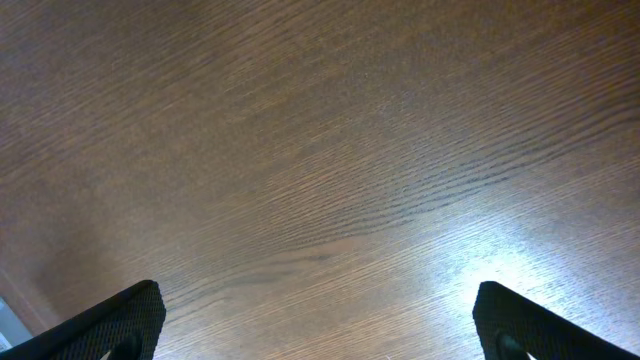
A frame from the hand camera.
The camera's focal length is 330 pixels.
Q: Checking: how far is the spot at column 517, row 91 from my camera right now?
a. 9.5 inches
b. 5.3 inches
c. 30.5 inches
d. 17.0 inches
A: a
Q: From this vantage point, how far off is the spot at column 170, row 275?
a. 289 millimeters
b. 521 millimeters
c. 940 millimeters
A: a
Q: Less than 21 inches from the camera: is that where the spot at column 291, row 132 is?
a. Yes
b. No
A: a
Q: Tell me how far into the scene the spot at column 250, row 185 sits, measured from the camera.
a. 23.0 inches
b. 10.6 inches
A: b
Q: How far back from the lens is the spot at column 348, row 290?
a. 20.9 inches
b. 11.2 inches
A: b
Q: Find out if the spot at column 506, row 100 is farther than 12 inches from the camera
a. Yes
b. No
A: b
